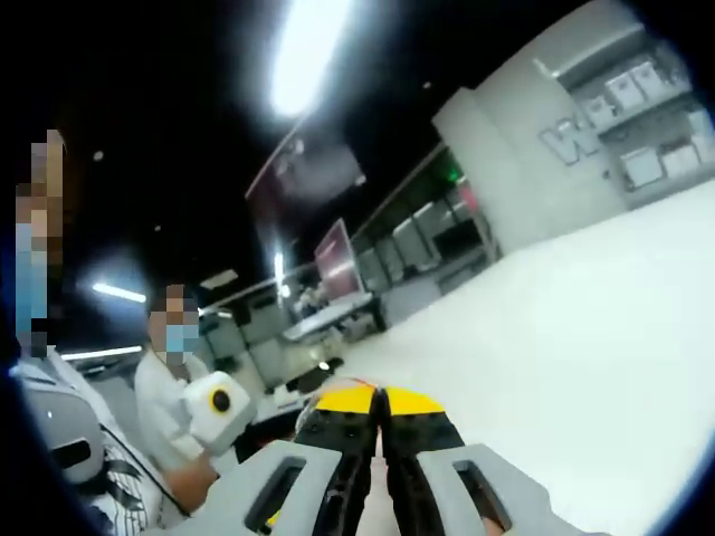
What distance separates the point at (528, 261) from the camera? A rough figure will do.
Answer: Maybe 28 in.
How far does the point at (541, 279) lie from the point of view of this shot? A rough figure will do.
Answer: Estimated at 19 in.
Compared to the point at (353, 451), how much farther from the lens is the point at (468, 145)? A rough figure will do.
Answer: By about 94 in.
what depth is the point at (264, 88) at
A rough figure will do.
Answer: Maybe 58 in.
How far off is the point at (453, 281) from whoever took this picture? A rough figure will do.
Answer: It's roughly 91 in from the lens.
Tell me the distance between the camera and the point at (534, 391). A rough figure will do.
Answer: The depth is 7 in.
